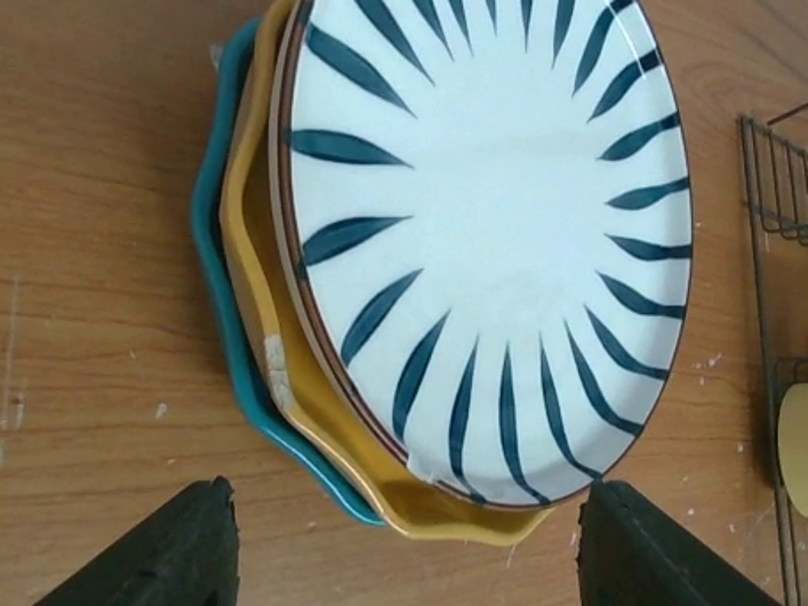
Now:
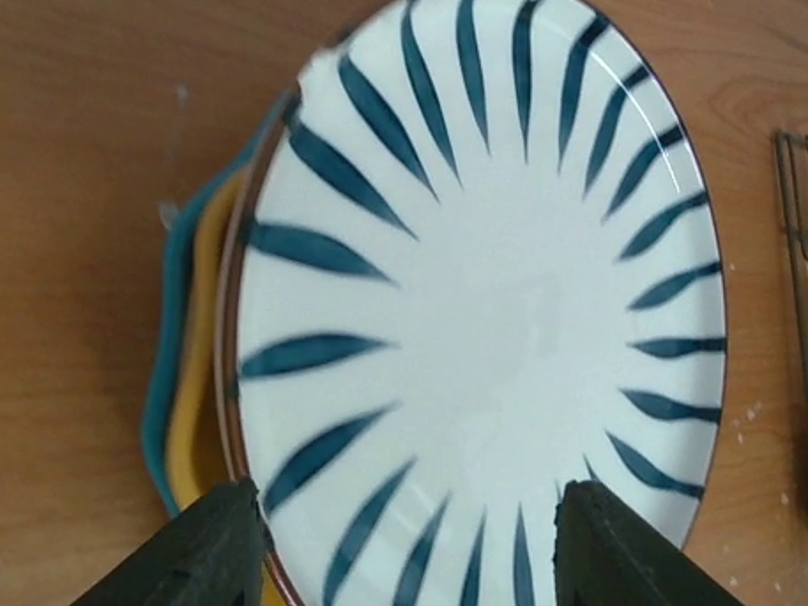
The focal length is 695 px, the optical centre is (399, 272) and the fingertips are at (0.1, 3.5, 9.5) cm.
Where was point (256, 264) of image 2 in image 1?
[307, 59]
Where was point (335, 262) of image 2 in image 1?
[367, 81]
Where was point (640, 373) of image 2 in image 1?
[617, 265]
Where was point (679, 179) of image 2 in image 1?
[656, 102]
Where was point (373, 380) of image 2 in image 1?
[393, 194]
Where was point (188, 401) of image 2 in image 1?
[239, 169]
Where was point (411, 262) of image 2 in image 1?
[427, 102]
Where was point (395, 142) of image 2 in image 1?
out of view
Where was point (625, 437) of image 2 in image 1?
[601, 317]
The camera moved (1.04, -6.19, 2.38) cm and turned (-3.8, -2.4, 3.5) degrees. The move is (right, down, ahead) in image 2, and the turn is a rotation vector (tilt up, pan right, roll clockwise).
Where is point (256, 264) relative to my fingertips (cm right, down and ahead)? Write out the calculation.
In image 1: (307, 59)
Lens distortion: small
Without the rotation = (307, 59) rotated by (3.8, 2.4, -3.5) degrees = (320, 14)
Shift in y = 14 - 264 = -250 px
Pixels from centre = 14 - 272 = -258 px
Depth = (focal length * move down - pixels from centre * move ahead) / shift = (695 * (-6.19) - (-258) * 2.38) / (-250) = (-4302.05 - (-614.04)) / (-250) = -3688.01 / (-250) = 14.8 cm
Right of the camera = (x - centre x) * depth / focal length = (256 - 399) * 14.8 / 695 = -3.0 cm
Down from the camera = (y - centre y) * depth / focal length = (264 - 272) * 14.8 / 695 = -0.2 cm
From the fingertips = (right, down, depth) - fingertips = (-3.0, -0.2, 14.8) - (0.1, 3.5, 9.5) = (-3.1, -3.7, 5.3) cm
Would the fingertips close on that exact spot? no
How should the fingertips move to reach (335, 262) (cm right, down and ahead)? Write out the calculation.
In image 1: (367, 81)
Lens distortion: small
Without the rotation = (367, 81) rotated by (3.8, 2.4, -3.5) degrees = (383, 32)
Shift in y = 32 - 262 = -230 px
Pixels from centre = 32 - 272 = -240 px
Depth = (focal length * move down - pixels from centre * move ahead) / shift = (695 * (-6.19) - (-240) * 2.38) / (-230) = (-4302.05 - (-571.2)) / (-230) = -3730.85 / (-230) = 16.2 cm
Right of the camera = (x - centre x) * depth / focal length = (335 - 399) * 16.2 / 695 = -1.5 cm
Down from the camera = (y - centre y) * depth / focal length = (262 - 272) * 16.2 / 695 = -0.2 cm
From the fingertips = (right, down, depth) - fingertips = (-1.5, -0.2, 16.2) - (0.1, 3.5, 9.5) = (-1.6, -3.7, 6.7) cm
Would the fingertips close on that exact spot? no
